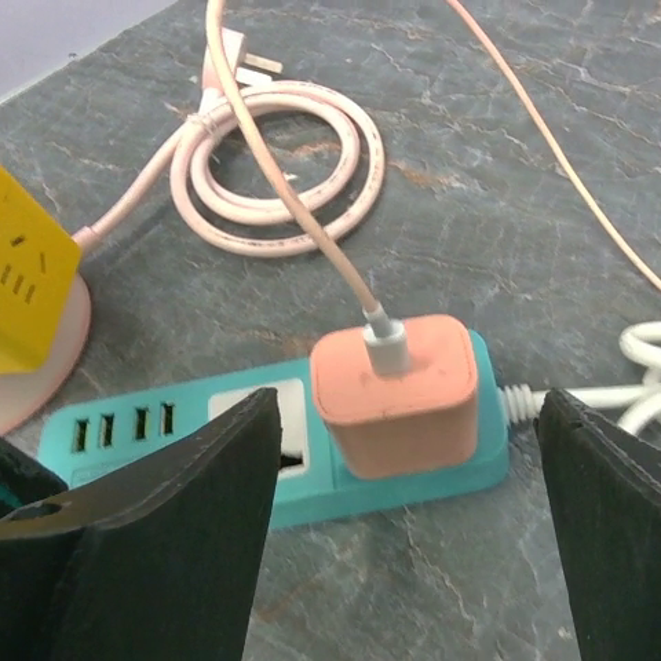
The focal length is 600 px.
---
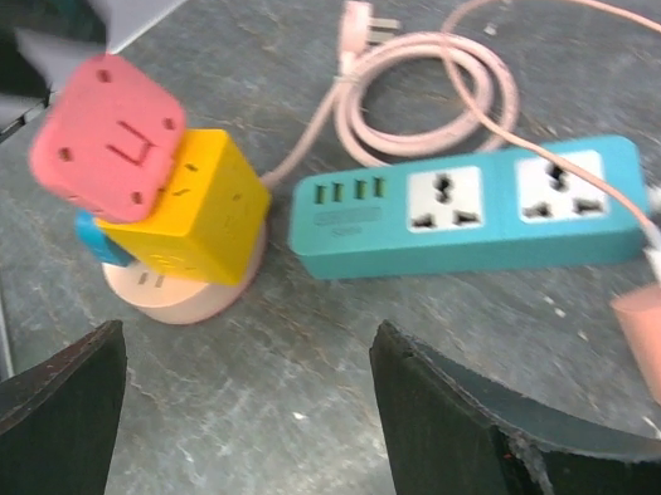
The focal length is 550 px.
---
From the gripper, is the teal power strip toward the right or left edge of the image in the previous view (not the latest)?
left
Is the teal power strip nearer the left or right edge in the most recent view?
right
